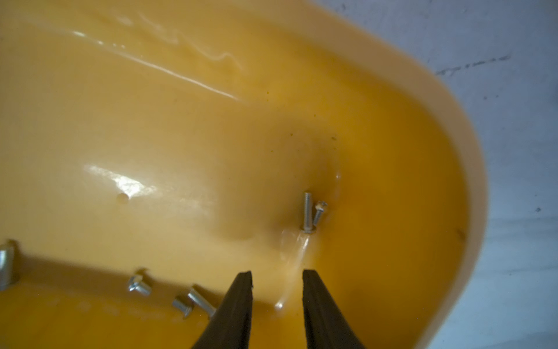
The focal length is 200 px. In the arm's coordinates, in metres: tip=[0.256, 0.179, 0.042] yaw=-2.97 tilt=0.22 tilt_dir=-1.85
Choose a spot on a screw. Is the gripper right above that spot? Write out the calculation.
Screw: pixel (136, 285)
Where the gripper would land: (272, 244)
Offset right in the image ≈ -0.084 m
Offset up in the image ≈ -0.022 m
Image right, in the arm's axes = (cos(yaw), sin(yaw)) = (cos(-2.97), sin(-2.97)) = (-0.985, -0.171)
Image up, in the arm's axes = (-sin(yaw), cos(yaw)) = (0.171, -0.985)
Move = offset right × image right + offset up × image up = -0.084 × (-0.985, -0.171) + (-0.022) × (0.171, -0.985) = (0.079, 0.036) m
Goal = tip + move = (0.256, 0.179) + (0.079, 0.036) = (0.335, 0.215) m
Length of the move = √(0.079² + 0.036²) = 0.087 m
Lined up (within 0.02 m)? 0.087 ≥ 0.02, so no
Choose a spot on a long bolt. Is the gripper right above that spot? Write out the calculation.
Long bolt: pixel (194, 296)
Where the gripper would land: (272, 244)
Offset right in the image ≈ -0.051 m
Offset up in the image ≈ -0.034 m
Image right, in the arm's axes = (cos(yaw), sin(yaw)) = (cos(-2.97), sin(-2.97)) = (-0.985, -0.171)
Image up, in the arm's axes = (-sin(yaw), cos(yaw)) = (0.171, -0.985)
Move = offset right × image right + offset up × image up = -0.051 × (-0.985, -0.171) + (-0.034) × (0.171, -0.985) = (0.044, 0.042) m
Goal = tip + move = (0.256, 0.179) + (0.044, 0.042) = (0.300, 0.221) m
Length of the move = √(0.044² + 0.042²) = 0.061 m
Lined up (within 0.02 m)? 0.061 ≥ 0.02, so no
